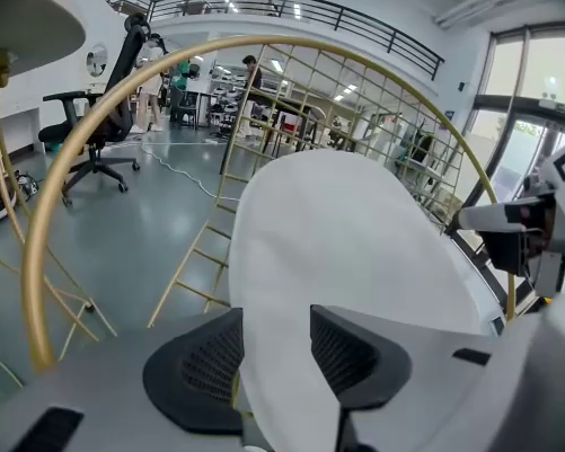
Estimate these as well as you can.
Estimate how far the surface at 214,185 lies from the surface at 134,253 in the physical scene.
approx. 772 millimeters
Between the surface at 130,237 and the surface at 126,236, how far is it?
approx. 19 millimeters
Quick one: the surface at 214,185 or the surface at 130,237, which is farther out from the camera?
the surface at 214,185
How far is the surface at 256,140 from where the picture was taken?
approx. 3080 millimeters
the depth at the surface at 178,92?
approx. 2066 millimeters
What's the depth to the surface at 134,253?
approx. 566 millimeters
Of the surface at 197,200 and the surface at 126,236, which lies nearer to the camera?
the surface at 126,236
